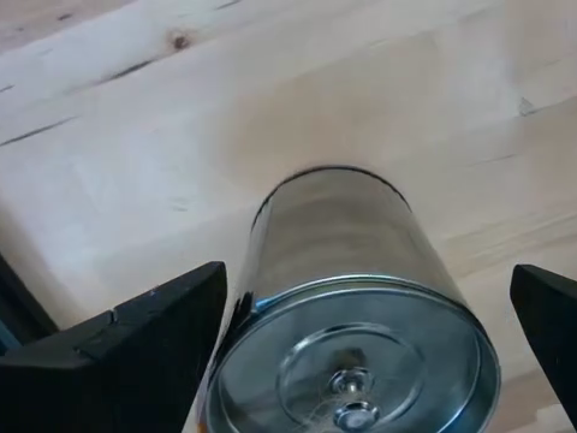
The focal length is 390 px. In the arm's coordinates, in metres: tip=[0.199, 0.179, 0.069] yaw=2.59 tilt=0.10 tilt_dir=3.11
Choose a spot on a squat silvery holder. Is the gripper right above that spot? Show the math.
Squat silvery holder: pixel (344, 325)
Where the gripper would land: (370, 287)
Gap right in the picture: about -0.009 m
Gap up in the picture: about 0.001 m
Picture right, in the arm's axes = (cos(yaw), sin(yaw)) = (cos(2.59), sin(2.59)) = (-0.852, 0.524)
Picture up, in the arm's axes = (-sin(yaw), cos(yaw)) = (-0.524, -0.852)
Move = gap right * picture right + gap up * picture up = -0.009 * (-0.852, 0.524) + 0.001 * (-0.524, -0.852) = (0.007, -0.006) m
Target = tip + move = (0.199, 0.179) + (0.007, -0.006) = (0.206, 0.173) m
Length of the move = sqrt(0.007^2 + (-0.006)^2) = 0.009 m
Lined up (within 0.02 m)? 0.009 < 0.02, so yes
